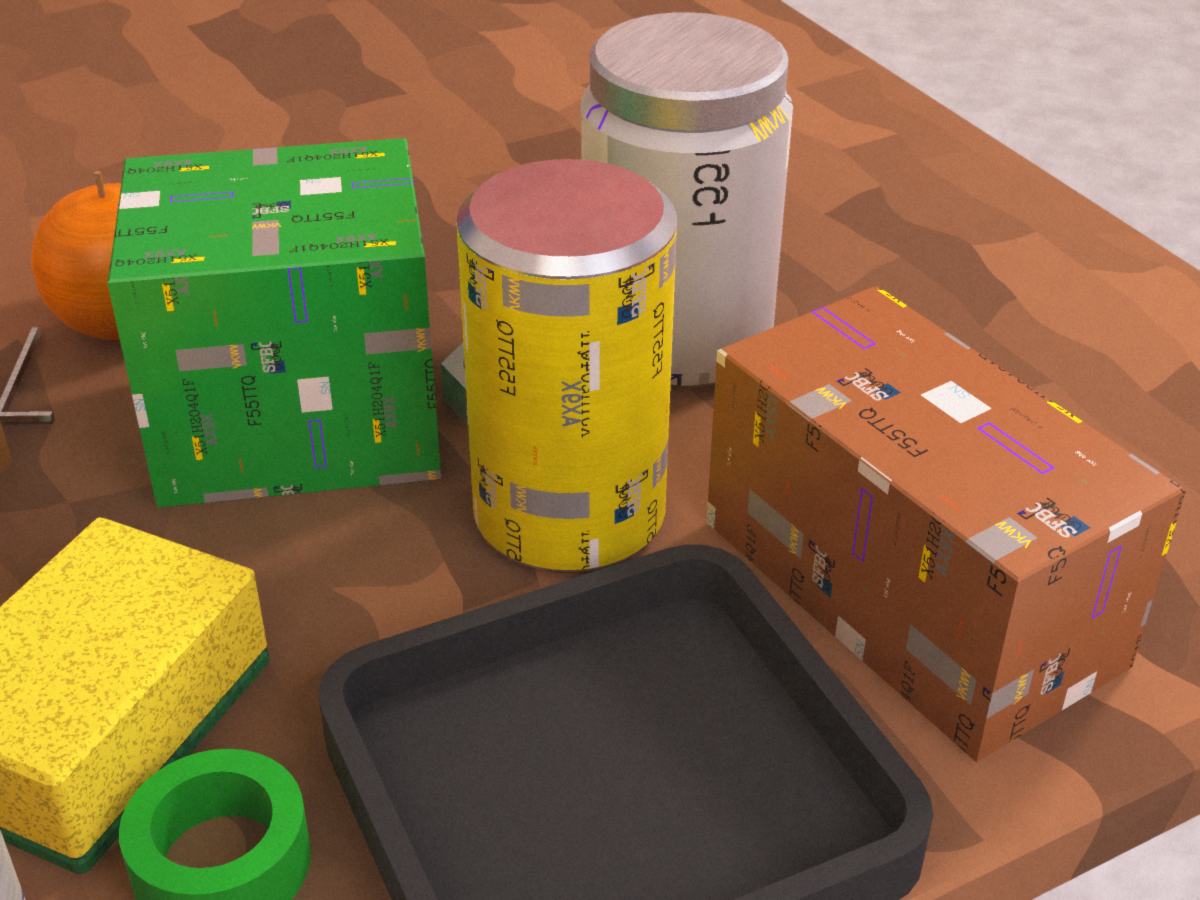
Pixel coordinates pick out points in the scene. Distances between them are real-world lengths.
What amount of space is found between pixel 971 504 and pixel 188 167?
291mm

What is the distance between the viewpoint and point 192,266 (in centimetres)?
50.1

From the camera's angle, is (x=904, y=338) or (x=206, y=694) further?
(x=904, y=338)

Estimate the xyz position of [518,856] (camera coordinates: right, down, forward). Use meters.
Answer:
(-0.022, 0.111, 0.434)

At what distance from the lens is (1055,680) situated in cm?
46.6

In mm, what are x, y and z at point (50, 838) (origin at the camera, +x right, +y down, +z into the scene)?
(-147, 104, 426)

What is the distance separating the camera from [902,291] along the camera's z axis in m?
0.663

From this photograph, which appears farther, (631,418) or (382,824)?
(631,418)

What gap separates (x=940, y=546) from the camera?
44.2 centimetres

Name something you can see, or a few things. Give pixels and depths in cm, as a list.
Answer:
- box [275, 320]: 51.3 cm
- tray [621, 749]: 46.4 cm

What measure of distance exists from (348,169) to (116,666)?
0.198 metres

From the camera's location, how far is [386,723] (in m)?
0.472

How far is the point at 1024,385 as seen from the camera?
48.7cm

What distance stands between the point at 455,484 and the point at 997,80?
2.453m

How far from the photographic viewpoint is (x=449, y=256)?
0.683 m

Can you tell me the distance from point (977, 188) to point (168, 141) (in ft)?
1.257

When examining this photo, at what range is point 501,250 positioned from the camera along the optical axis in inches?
17.97

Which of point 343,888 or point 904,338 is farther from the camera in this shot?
point 904,338
